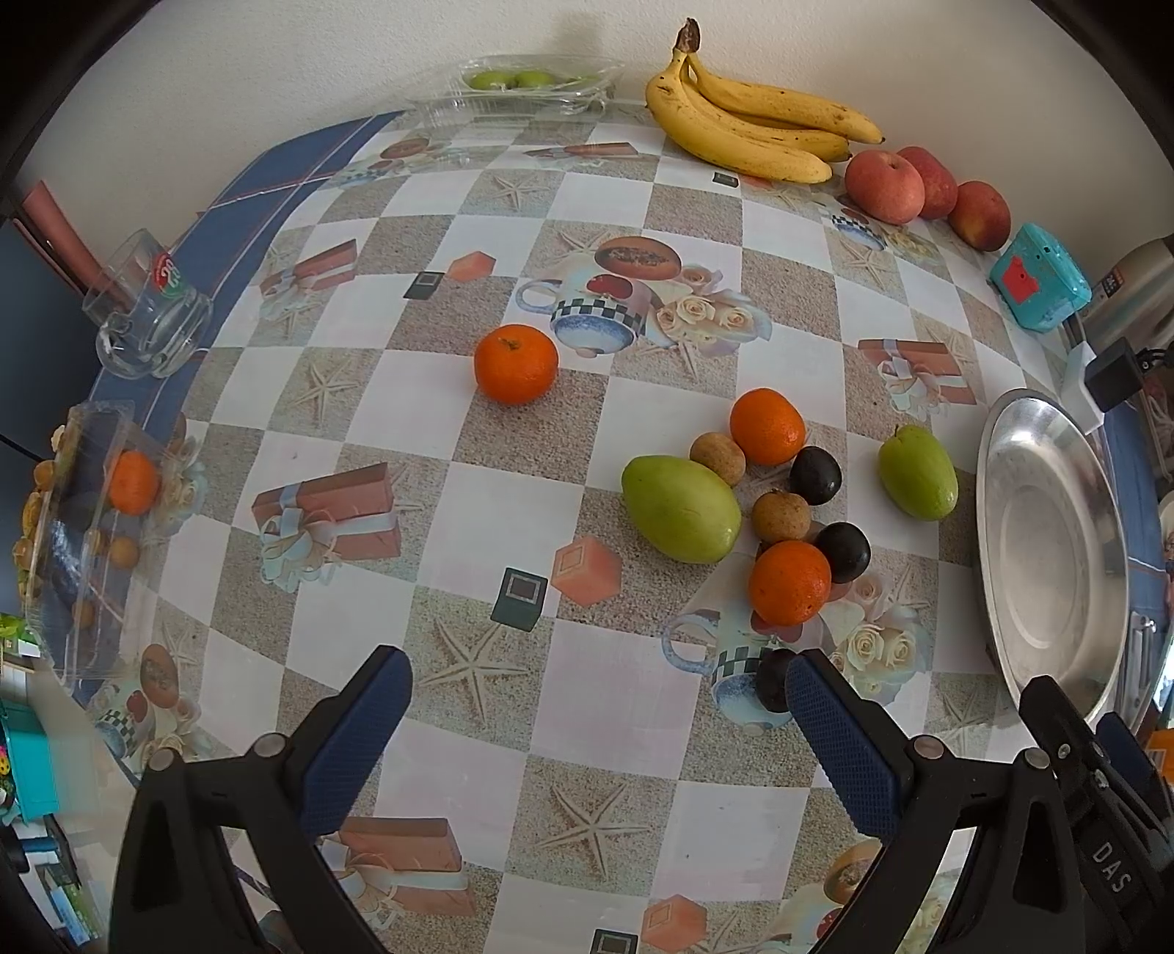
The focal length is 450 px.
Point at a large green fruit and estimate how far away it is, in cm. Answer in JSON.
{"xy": [679, 508], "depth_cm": 16.6}
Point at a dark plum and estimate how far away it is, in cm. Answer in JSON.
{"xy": [773, 687], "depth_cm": 16.7}
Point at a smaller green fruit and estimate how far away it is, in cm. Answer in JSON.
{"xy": [919, 472], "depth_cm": 17.3}
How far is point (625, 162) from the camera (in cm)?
27.3
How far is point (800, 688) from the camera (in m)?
0.10
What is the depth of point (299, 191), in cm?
29.1
